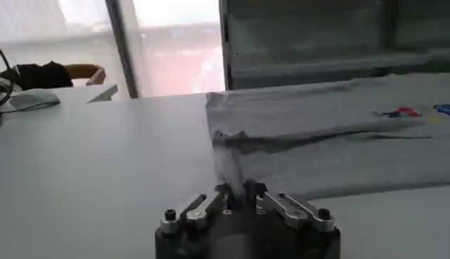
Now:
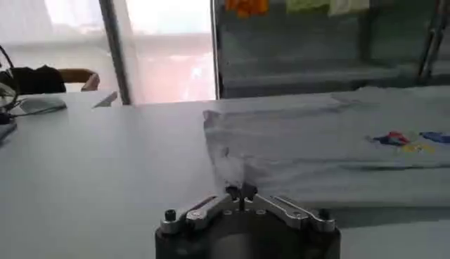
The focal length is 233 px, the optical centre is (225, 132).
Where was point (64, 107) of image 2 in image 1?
[58, 102]
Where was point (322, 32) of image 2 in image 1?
[340, 16]
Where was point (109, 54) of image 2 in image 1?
[115, 49]
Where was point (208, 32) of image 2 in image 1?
[217, 25]
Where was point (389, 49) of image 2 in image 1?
[418, 32]
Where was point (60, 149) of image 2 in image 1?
[40, 149]
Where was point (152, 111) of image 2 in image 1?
[150, 104]
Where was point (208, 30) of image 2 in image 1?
[217, 23]
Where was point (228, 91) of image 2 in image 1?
[238, 81]
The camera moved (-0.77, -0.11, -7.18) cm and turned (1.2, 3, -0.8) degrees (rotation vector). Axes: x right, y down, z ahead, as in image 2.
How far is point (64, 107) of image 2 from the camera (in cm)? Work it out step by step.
Match in image 1: (58, 102)
Lens distortion: small
Without the rotation = (58, 102) rotated by (-1.2, -3, 0.8) degrees = (40, 103)
Disparity in x = 40 − 64 = -24 px
Pixels from centre = 40 − 225 = -185 px
Depth = (focal length × move right − pixels from centre × move ahead) / disparity = (233 × (-0.77) − (-185) × (-7.18)) / (-24) = (-179.41 − 1328.3) / (-24) = -1507.71 / (-24) = 62.8 cm
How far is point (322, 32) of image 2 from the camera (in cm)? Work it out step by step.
Match in image 1: (340, 16)
Lens distortion: small
Without the rotation = (340, 16) rotated by (-1.2, -3, 0.8) degrees = (326, 26)
Disparity in y = 26 − 32 = -6 px, too small to triangulate
Depth ≈ 141.5 cm
